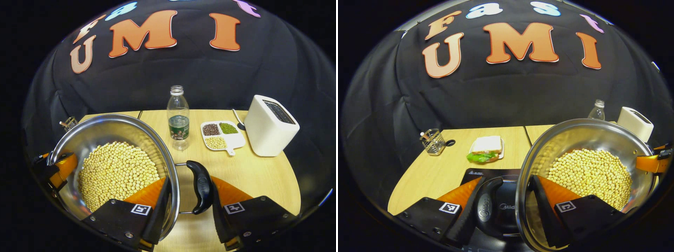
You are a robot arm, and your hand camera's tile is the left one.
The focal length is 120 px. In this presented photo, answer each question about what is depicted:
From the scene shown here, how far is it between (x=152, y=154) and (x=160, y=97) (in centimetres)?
48.3

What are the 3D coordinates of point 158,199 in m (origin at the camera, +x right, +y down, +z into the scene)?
(-0.012, 0.075, 0.081)

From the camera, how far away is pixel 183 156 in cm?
34.4

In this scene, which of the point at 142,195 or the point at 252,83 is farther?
the point at 252,83

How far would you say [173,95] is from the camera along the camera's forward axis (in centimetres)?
25.6

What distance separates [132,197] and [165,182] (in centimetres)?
4.4

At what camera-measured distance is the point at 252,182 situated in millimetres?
212

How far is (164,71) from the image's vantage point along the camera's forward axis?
1.651 feet

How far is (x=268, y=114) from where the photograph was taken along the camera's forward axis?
0.740 ft

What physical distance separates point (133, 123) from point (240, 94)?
2.052 feet

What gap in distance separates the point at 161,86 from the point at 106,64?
0.348 m

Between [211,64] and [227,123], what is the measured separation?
1.130ft

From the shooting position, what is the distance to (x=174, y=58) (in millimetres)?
448

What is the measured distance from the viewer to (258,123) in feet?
0.927

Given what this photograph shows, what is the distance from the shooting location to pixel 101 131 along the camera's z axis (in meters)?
0.214

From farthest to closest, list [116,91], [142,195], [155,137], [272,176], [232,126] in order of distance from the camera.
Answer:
1. [116,91]
2. [232,126]
3. [272,176]
4. [155,137]
5. [142,195]

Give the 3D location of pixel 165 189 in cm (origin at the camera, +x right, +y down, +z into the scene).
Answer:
(-0.5, 7.5, 10.0)

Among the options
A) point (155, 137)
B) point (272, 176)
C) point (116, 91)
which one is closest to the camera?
point (155, 137)

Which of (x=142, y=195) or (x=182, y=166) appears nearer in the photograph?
(x=142, y=195)

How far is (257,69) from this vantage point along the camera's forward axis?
0.395 metres

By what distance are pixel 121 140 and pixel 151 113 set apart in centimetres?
37.8

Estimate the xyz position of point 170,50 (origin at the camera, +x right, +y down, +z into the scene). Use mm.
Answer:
(-6, -404, 418)
